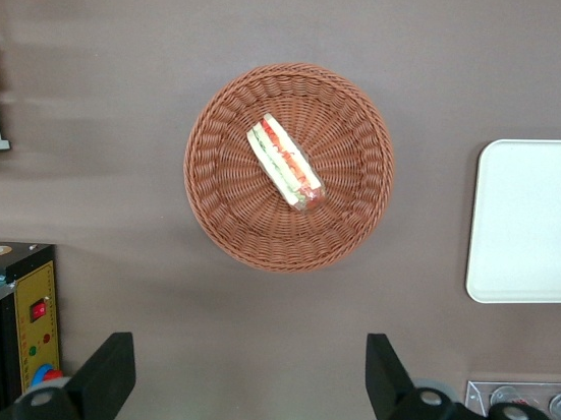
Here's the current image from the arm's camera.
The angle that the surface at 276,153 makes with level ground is 43 deg.
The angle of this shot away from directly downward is 10 deg.
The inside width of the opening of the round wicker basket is 0.276 m.
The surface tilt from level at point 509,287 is 0 deg.
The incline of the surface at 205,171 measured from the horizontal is 58 deg.
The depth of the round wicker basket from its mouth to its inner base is 0.047 m.
